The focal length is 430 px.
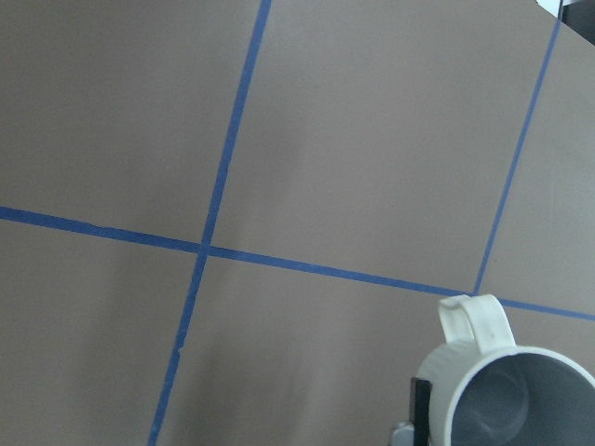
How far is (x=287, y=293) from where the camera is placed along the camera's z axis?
46.8 centimetres

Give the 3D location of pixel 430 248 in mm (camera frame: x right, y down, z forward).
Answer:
(170, 32, 552)

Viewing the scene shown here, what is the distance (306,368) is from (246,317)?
104 millimetres

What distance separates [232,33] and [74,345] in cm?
31.3

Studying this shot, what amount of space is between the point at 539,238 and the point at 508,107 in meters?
0.209

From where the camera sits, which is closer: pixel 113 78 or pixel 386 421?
pixel 113 78

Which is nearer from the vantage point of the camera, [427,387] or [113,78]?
[427,387]

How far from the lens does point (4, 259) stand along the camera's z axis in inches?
13.60

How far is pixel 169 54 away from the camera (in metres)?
0.377

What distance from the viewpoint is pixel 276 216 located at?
44.7 centimetres

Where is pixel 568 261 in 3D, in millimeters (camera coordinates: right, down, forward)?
(434, 61, 692)

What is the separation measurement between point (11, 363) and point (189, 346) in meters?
0.149

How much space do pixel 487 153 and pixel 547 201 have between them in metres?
0.155

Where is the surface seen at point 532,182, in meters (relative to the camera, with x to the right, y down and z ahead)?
(0.335, -0.059, 0.619)

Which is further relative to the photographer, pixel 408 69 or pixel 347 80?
pixel 408 69

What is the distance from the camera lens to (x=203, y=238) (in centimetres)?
41.7

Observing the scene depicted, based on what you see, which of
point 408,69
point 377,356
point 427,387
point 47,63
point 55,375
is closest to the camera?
point 427,387

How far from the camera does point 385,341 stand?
0.542 m

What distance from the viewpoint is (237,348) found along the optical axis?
0.451m

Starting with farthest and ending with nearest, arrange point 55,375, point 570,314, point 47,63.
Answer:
point 570,314
point 55,375
point 47,63

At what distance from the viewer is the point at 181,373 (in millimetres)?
427

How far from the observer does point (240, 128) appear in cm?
41.6

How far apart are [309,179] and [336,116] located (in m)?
0.072
